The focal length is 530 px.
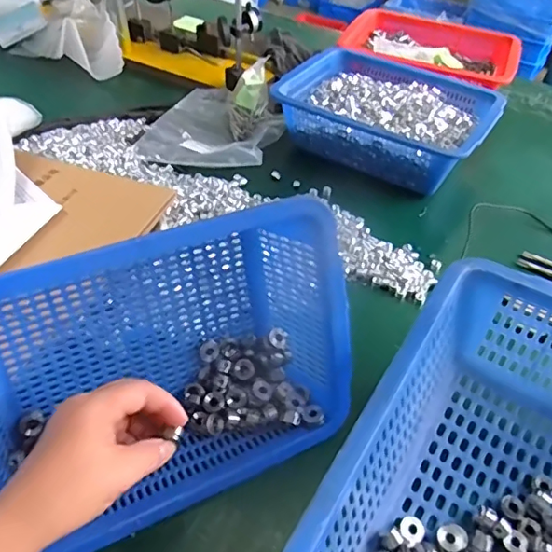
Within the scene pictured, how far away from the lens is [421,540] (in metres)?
0.415

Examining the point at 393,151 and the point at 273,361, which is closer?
the point at 273,361

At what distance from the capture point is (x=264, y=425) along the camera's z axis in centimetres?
48.4

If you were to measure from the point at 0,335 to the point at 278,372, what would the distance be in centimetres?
23.8

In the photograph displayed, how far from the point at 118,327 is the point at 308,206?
199mm

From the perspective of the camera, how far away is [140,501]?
43.1 cm

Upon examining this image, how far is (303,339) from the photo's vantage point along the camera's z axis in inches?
19.36

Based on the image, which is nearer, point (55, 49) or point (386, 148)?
point (386, 148)

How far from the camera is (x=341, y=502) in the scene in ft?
1.139

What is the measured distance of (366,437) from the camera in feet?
1.212

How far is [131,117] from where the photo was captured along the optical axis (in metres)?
0.864

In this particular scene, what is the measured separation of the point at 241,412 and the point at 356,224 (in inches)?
13.04

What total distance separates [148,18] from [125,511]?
949 millimetres

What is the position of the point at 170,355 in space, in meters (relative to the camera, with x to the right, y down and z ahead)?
(-0.099, 0.074, 0.497)

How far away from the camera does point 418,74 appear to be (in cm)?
88.7

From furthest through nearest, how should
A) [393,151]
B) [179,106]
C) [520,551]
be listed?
[179,106] > [393,151] > [520,551]

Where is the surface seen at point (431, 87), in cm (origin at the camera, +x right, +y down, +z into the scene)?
(25.2, -30.6, 86.3)

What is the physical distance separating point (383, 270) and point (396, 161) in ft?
0.637

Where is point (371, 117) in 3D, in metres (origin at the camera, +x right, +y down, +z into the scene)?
(0.148, -0.246, 0.824)

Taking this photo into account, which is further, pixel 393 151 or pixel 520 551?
pixel 393 151

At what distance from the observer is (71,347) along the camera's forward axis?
0.452 m

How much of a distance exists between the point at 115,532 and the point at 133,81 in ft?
2.897

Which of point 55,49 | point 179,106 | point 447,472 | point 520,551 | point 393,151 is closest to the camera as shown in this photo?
point 520,551
